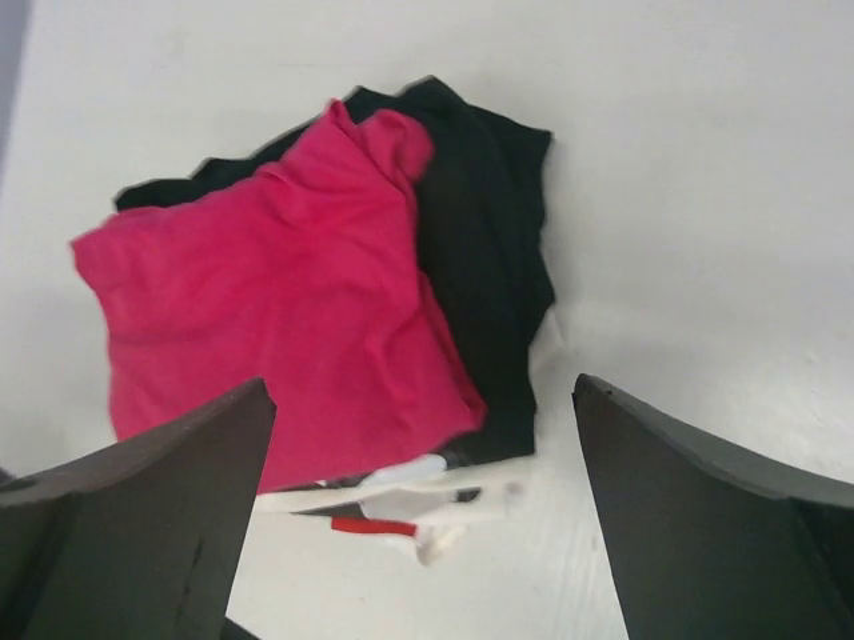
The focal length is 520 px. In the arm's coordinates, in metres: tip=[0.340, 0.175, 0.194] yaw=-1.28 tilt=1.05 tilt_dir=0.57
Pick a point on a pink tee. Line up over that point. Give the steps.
Pink tee: pixel (280, 320)
Spot straight below the gripper: (538, 385)
Gap right in the picture ≈ -0.133 m
Gap up in the picture ≈ 0.036 m
Picture right, in the arm's axes = (cos(yaw), sin(yaw)) = (cos(-1.28), sin(-1.28)) = (0.287, -0.958)
Picture up, in the arm's axes = (-sin(yaw), cos(yaw)) = (0.958, 0.287)
Move = gap right · picture right + gap up · picture up = -0.133 · (0.287, -0.958) + 0.036 · (0.958, 0.287) = (-0.004, 0.138) m
Goal = tip + move = (0.340, 0.175) + (-0.004, 0.138) = (0.336, 0.313) m
Distance to move = √((-0.004)² + 0.138²) = 0.138 m
Lined up before moving (within 0.02 m)? 0.138 ≥ 0.02, so no
